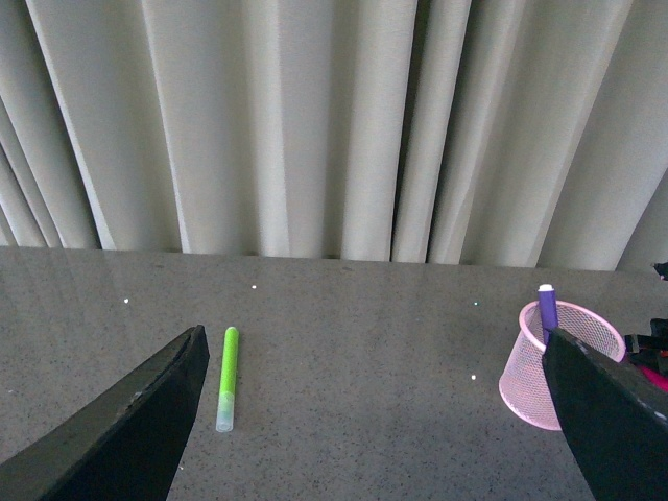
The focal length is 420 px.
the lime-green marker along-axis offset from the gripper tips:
9.4 in
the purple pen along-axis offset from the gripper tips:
10.1 in
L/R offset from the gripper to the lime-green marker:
4.7 in left
